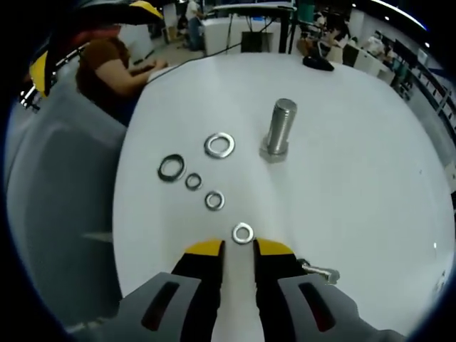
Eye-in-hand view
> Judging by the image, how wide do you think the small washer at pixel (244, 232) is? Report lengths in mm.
19 millimeters.
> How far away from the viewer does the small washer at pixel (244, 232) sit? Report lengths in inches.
5.0 inches.
